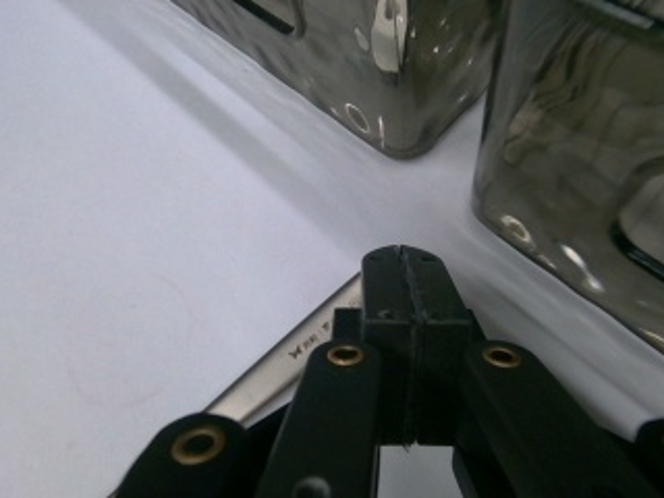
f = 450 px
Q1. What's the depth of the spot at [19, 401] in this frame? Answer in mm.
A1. That's 133 mm.

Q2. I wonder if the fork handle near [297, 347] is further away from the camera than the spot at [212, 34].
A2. No.

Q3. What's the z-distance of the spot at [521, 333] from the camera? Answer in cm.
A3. About 11.2 cm from the camera.

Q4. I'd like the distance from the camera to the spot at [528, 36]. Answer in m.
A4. Estimated at 0.066 m.

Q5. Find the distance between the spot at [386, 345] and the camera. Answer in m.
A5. Estimated at 0.073 m.

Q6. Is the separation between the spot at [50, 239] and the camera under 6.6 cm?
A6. No.

